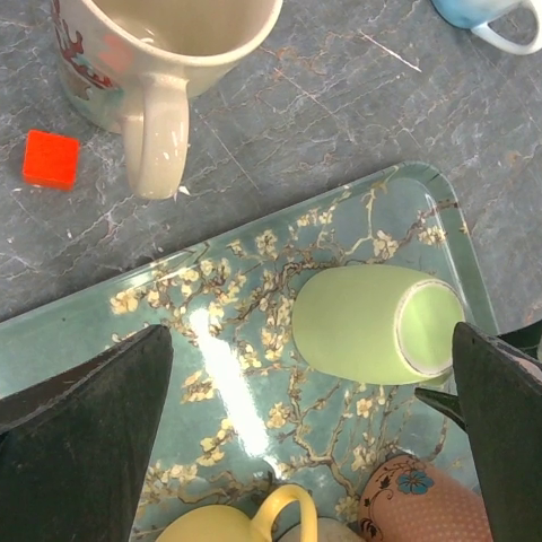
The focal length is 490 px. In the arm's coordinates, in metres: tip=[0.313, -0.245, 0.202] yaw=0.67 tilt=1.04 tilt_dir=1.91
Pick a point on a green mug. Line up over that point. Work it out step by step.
Green mug: pixel (376, 313)
Spot straight below the gripper: (170, 321)
Gap right in the image ~ 0.097 m
Gap up in the image ~ 0.003 m
Image right, in the arm's axes = (cos(yaw), sin(yaw)) = (cos(0.67), sin(0.67)) = (0.784, 0.621)
Image up, in the arm's axes = (-sin(yaw), cos(yaw)) = (-0.621, 0.784)
Move = gap right * image right + gap up * image up = 0.097 * (0.784, 0.621) + 0.003 * (-0.621, 0.784) = (0.074, 0.063) m
Target = tip + move = (0.313, -0.245) + (0.074, 0.063) = (0.387, -0.182) m
Distance to move = sqrt(0.074**2 + 0.063**2) = 0.097 m
Lined up to begin with (within 0.02 m)? 0.097 >= 0.02, so no
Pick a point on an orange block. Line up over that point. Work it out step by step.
Orange block: pixel (50, 160)
Spot straight below the gripper: (170, 321)
Gap right in the image ~ -0.071 m
Gap up in the image ~ 0.087 m
Image right, in the arm's axes = (cos(yaw), sin(yaw)) = (cos(0.67), sin(0.67)) = (0.784, 0.621)
Image up, in the arm's axes = (-sin(yaw), cos(yaw)) = (-0.621, 0.784)
Move = gap right * image right + gap up * image up = -0.071 * (0.784, 0.621) + 0.087 * (-0.621, 0.784) = (-0.110, 0.024) m
Target = tip + move = (0.313, -0.245) + (-0.110, 0.024) = (0.203, -0.221) m
Distance to move = sqrt((-0.110)**2 + 0.024**2) = 0.113 m
Lined up to begin with (within 0.02 m)? 0.113 >= 0.02, so no
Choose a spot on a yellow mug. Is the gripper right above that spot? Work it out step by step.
Yellow mug: pixel (217, 518)
Spot straight below the gripper: (170, 321)
Gap right in the image ~ 0.026 m
Gap up in the image ~ -0.123 m
Image right, in the arm's axes = (cos(yaw), sin(yaw)) = (cos(0.67), sin(0.67)) = (0.784, 0.621)
Image up, in the arm's axes = (-sin(yaw), cos(yaw)) = (-0.621, 0.784)
Move = gap right * image right + gap up * image up = 0.026 * (0.784, 0.621) + (-0.123) * (-0.621, 0.784) = (0.097, -0.080) m
Target = tip + move = (0.313, -0.245) + (0.097, -0.080) = (0.410, -0.325) m
Distance to move = sqrt(0.097**2 + (-0.080)**2) = 0.126 m
Lined up (within 0.02 m)? 0.126 >= 0.02, so no
